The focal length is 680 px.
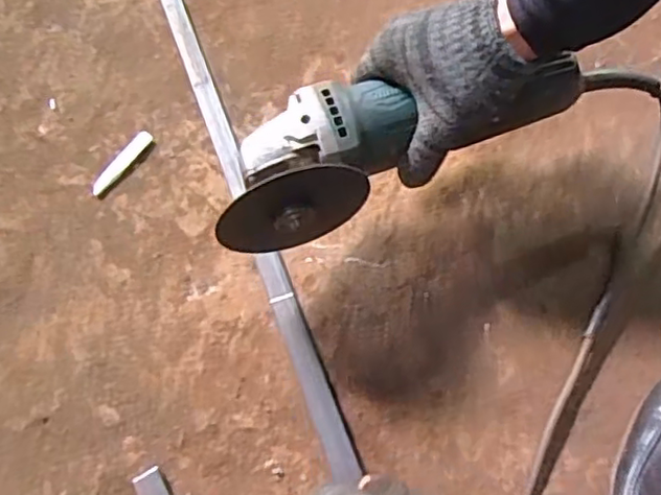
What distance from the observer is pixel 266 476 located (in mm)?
462

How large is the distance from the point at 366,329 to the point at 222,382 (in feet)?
0.364

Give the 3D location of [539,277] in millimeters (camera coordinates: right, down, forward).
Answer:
(154, 22, 500)

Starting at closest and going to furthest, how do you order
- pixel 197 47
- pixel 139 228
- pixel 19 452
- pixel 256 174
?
pixel 256 174 → pixel 19 452 → pixel 139 228 → pixel 197 47

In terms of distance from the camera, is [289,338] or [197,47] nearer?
[289,338]

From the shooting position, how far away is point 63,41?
0.645 m

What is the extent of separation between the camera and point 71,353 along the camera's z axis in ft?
1.679

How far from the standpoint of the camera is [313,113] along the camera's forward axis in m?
0.439

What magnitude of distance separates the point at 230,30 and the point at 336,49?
0.103 metres

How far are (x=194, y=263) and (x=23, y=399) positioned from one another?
0.156 metres

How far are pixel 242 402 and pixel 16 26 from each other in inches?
17.00

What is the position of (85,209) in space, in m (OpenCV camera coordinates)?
(-0.201, -0.031, 0.562)

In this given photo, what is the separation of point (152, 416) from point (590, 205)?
1.188ft

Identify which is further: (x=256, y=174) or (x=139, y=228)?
(x=139, y=228)

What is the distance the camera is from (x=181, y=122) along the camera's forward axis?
0.593 meters

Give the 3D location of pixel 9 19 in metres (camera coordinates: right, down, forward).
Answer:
(-0.307, -0.219, 0.659)

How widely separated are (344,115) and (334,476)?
237mm

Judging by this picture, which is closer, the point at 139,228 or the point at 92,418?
the point at 92,418

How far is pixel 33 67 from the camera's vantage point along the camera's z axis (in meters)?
0.633

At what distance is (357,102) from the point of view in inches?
17.52

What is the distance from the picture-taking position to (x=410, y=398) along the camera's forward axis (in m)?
0.474

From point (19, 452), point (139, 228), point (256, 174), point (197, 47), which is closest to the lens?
point (256, 174)

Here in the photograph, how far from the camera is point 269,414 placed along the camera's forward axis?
18.92 inches
